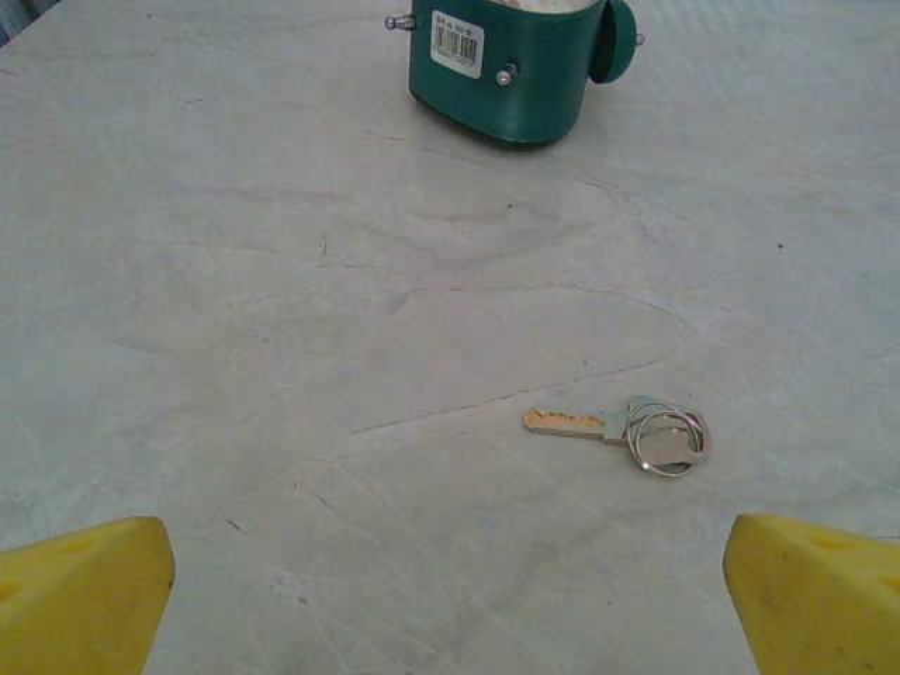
if the hand moves 3 centimetres straight ahead, does it still fall short of the small key at (664,435)
[A] No
[B] Yes
[B] Yes
The gripper must shift which way to line up with the small key at (664,435), left or right?
[A] right
[B] left
[A] right
